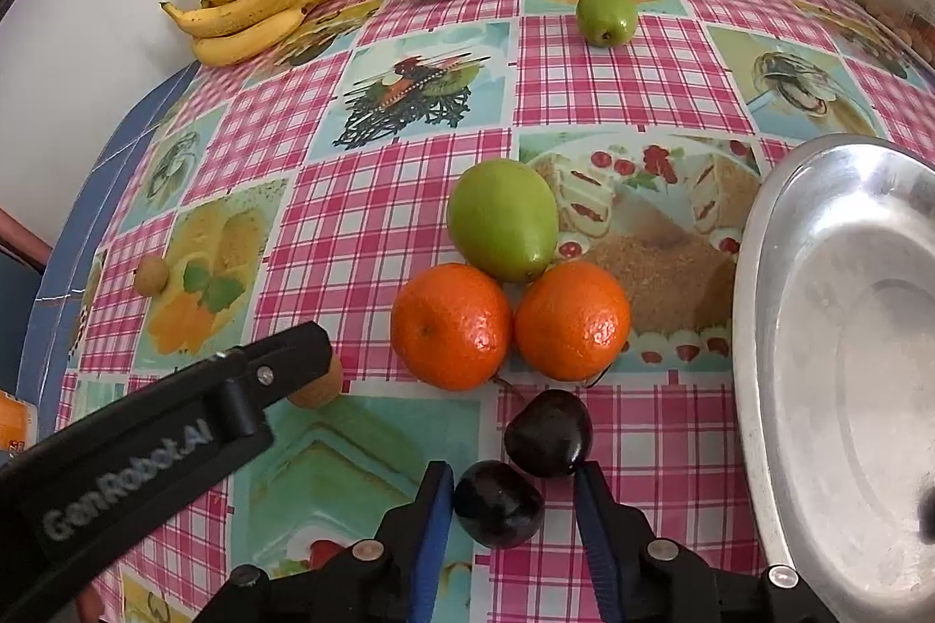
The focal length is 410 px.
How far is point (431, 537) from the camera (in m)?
0.09
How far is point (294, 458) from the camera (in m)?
0.15
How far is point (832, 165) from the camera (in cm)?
11.7
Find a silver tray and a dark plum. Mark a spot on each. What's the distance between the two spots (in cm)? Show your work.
Silver tray: at (823, 352), depth ≈ 12.7 cm
Dark plum: at (498, 508), depth ≈ 11.3 cm
Difference across the image ≈ 13.3 cm
Depth difference = 12.7 − 11.3 = 1.4 cm
Straight-line distance = √(difference across the image² + depth difference²) = √(13.3² + 1.4²) = 13.4 cm
